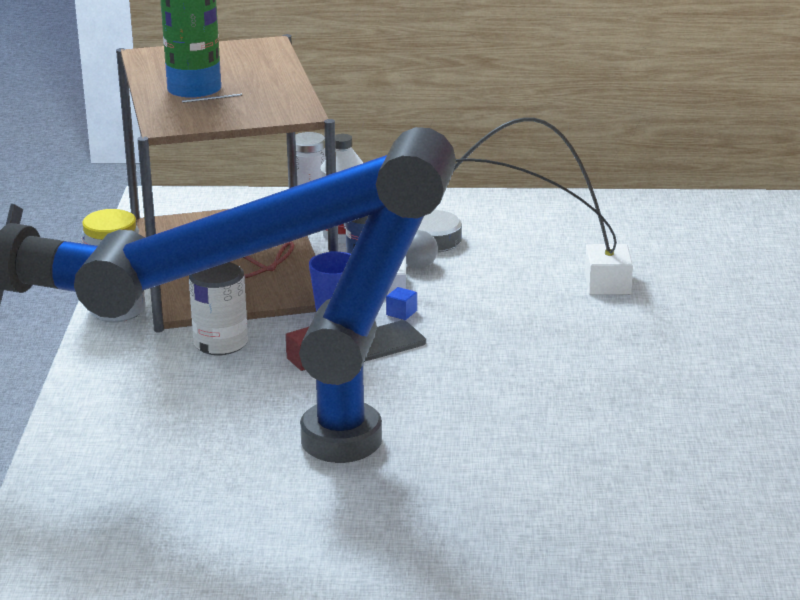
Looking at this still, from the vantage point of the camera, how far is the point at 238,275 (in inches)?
92.71

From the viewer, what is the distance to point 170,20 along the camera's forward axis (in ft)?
7.876

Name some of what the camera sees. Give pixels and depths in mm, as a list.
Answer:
- ball [422, 250]: 2575 mm

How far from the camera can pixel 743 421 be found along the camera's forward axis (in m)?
2.226

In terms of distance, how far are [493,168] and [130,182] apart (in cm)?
68.0

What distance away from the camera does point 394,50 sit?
2.974 meters

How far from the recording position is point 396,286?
2528mm

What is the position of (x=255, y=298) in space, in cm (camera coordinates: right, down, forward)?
(-20.5, -0.2, 250.8)

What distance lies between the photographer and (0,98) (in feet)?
16.812

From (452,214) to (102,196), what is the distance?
2.009m

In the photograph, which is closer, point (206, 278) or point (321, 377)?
point (321, 377)

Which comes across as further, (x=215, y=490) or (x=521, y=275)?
(x=521, y=275)

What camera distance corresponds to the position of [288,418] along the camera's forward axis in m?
2.243

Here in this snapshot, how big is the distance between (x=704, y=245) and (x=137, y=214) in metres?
0.872

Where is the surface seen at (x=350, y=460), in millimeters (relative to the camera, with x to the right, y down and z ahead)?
(-60, 195, 2146)

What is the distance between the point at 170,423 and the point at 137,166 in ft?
8.299

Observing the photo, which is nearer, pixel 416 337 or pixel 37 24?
pixel 416 337

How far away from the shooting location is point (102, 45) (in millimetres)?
4538
